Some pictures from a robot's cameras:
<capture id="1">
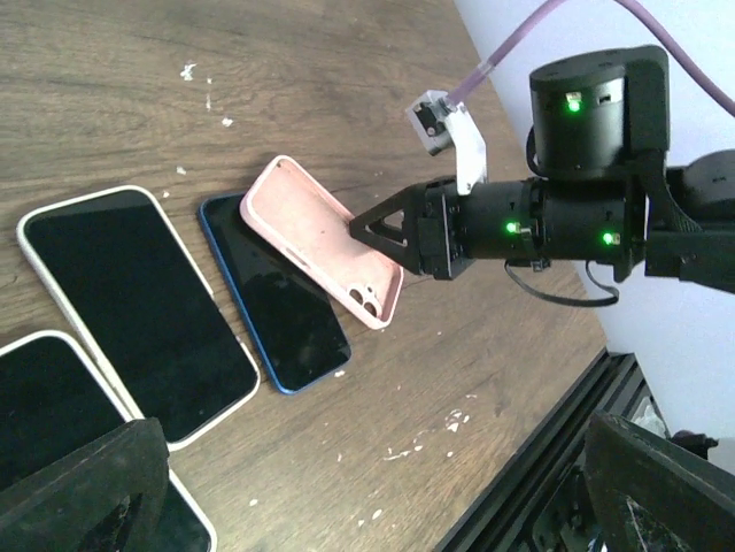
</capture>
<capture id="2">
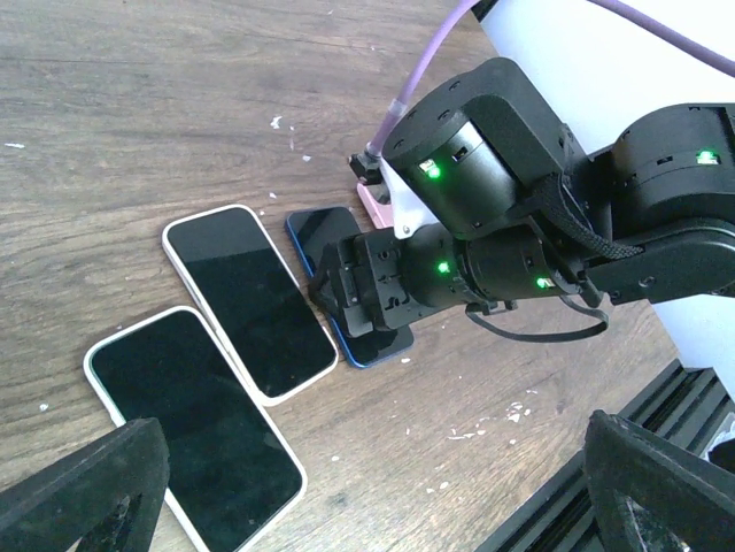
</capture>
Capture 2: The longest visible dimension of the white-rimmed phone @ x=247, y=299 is 0.15m.
